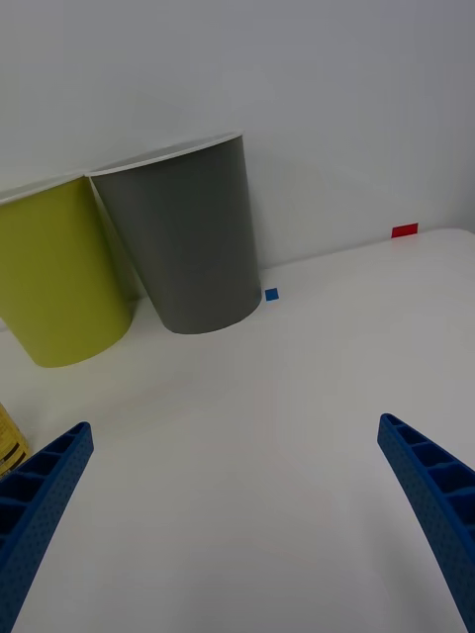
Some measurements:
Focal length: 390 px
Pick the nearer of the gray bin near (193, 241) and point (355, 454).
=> Point (355, 454).
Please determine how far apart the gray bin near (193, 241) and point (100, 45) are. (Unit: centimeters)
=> 32.0 centimeters.
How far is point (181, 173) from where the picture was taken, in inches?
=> 16.9 inches.
